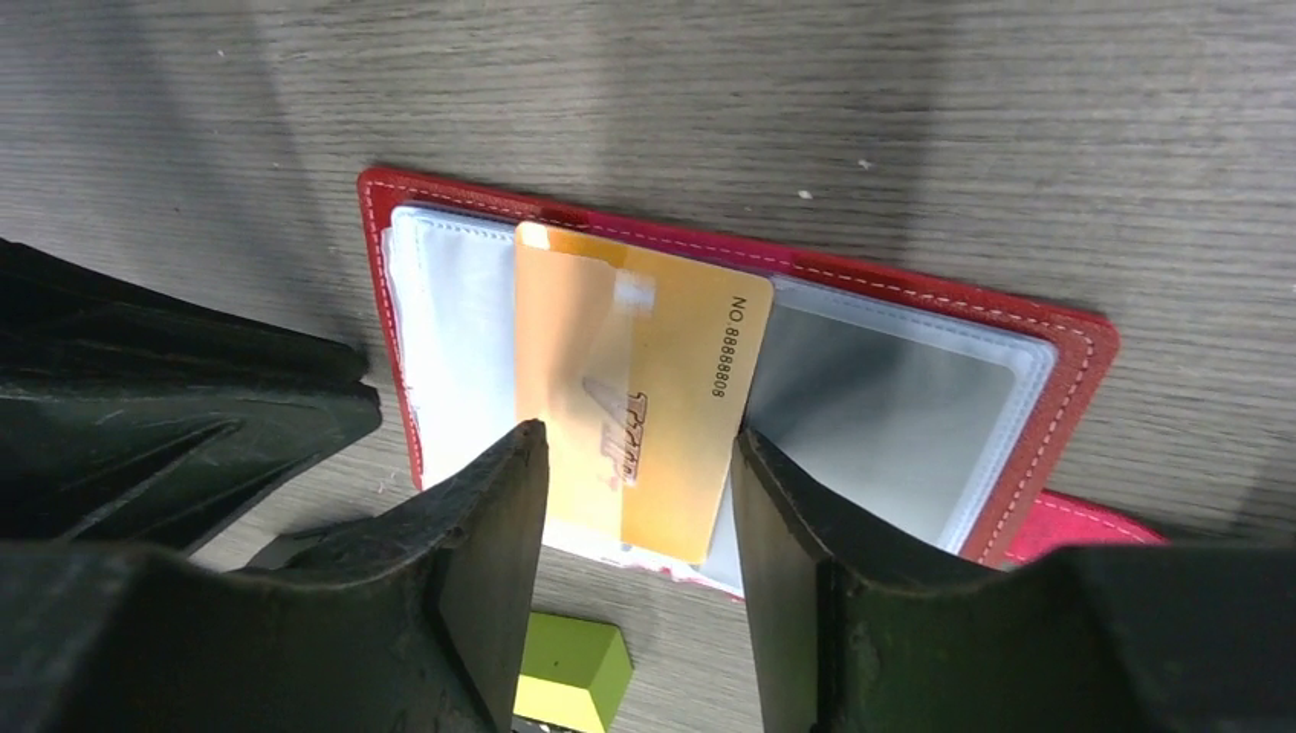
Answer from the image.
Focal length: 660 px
| the tan-orange credit card near <641, 319> vs the red card holder near <1078, 332> nearer camera | red card holder |
| object width the tan-orange credit card near <641, 319> (metres) | 0.055 |
| the tan-orange credit card near <641, 319> to the red card holder near <1078, 332> straight line (metres) | 0.084 |
